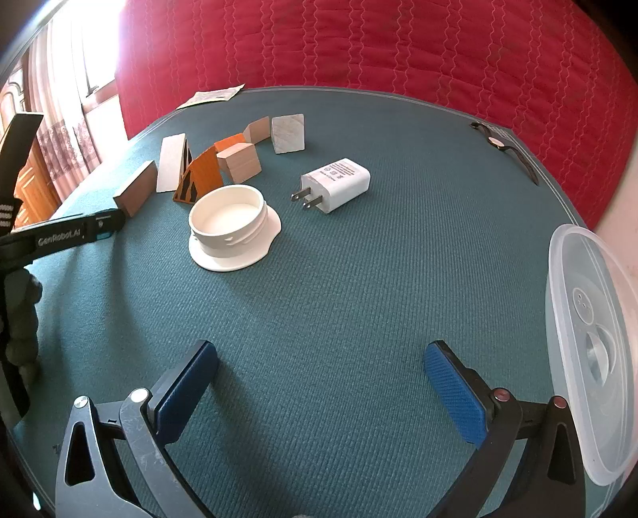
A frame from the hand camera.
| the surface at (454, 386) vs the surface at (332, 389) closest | surface at (454, 386) |
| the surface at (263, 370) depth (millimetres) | 107 |
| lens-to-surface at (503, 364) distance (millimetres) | 101 |
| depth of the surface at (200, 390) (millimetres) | 85 |
